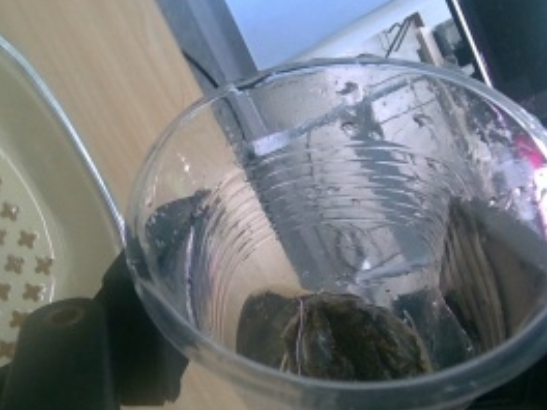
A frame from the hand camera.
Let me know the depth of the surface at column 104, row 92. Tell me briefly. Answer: From the viewpoint of this photo, the surface at column 104, row 92 is 37.4 centimeters away.
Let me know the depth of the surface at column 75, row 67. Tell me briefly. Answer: From the viewpoint of this photo, the surface at column 75, row 67 is 35.8 centimeters away.
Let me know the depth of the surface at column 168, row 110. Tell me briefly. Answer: From the viewpoint of this photo, the surface at column 168, row 110 is 43.3 centimeters away.
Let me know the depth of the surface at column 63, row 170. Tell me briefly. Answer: From the viewpoint of this photo, the surface at column 63, row 170 is 18.2 centimeters away.
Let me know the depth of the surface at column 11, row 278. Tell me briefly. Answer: From the viewpoint of this photo, the surface at column 11, row 278 is 17.1 centimeters away.
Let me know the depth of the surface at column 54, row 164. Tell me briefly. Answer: From the viewpoint of this photo, the surface at column 54, row 164 is 18.2 centimeters away.
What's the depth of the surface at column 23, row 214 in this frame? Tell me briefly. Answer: The surface at column 23, row 214 appears at a camera distance of 18.2 centimeters.
